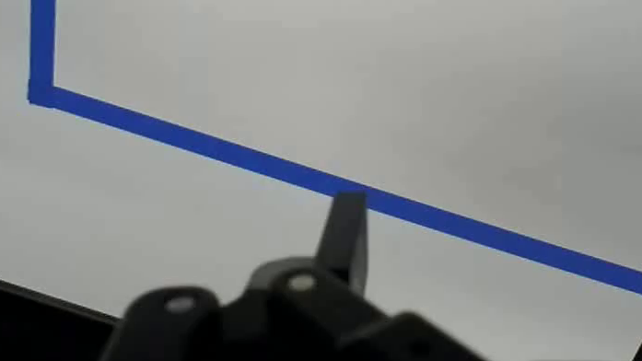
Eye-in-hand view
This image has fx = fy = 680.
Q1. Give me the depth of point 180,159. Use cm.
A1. Approximately 67.9 centimetres.

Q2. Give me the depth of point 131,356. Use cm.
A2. Approximately 10.2 centimetres.

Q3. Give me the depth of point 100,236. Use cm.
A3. Approximately 75.5 centimetres.

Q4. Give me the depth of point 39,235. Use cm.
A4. Approximately 77.9 centimetres.

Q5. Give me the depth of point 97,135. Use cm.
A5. Approximately 69.4 centimetres.

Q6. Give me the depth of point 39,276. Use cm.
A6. Approximately 80.8 centimetres.

